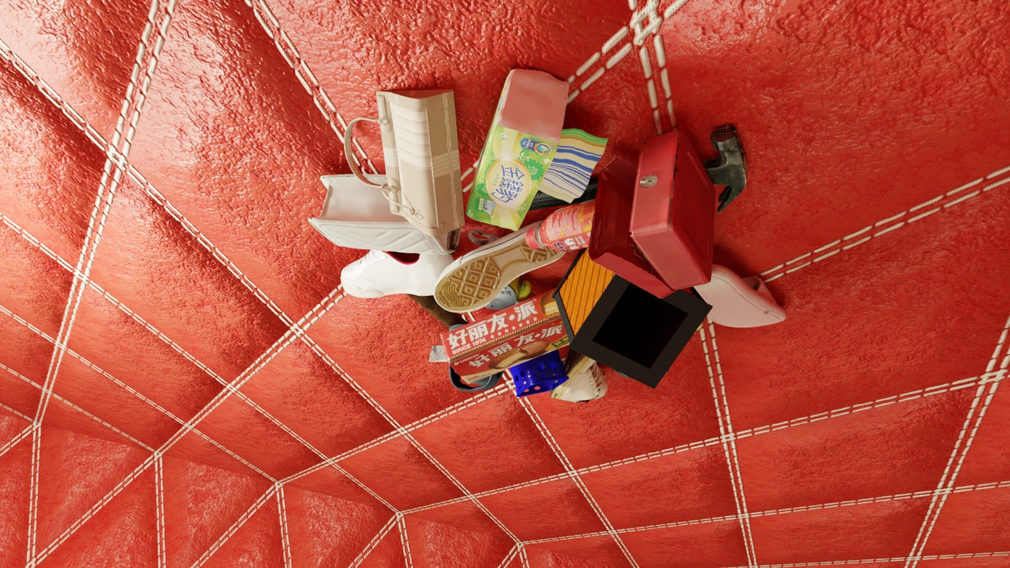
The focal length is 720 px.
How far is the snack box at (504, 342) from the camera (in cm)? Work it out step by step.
Edge pixels: (448, 362), (560, 316)
Physical size across the view ≈ 20.8 cm
Size in the image = √((560 - 448)² + (362 - 316)²) = 121 px
Distance from the camera = focal length × physical size / size in the image = 720 × 20.8 / 121 = 123.8 cm
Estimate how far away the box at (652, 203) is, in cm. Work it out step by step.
Edge pixels: (662, 134), (662, 297)
Physical size across the view ≈ 19.6 cm
Size in the image = 297 - 134 = 163 px
Distance from the camera = focal length × physical size / size in the image = 720 × 19.6 / 163 = 86.6 cm
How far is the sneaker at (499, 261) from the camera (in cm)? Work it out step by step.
Edge pixels: (434, 292), (540, 224)
Physical size across the view ≈ 19.7 cm
Size in the image = √((540 - 434)² + (292 - 224)²) = 126 px
Distance from the camera = focal length × physical size / size in the image = 720 × 19.7 / 126 = 112.6 cm
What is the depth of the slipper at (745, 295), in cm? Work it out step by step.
Edge pixels: (694, 287), (786, 315)
Physical size across the view ≈ 14.9 cm
Size in the image = √((786 - 694)² + (315 - 287)²) = 96 px
Distance from the camera = focal length × physical size / size in the image = 720 × 14.9 / 96 = 111.8 cm
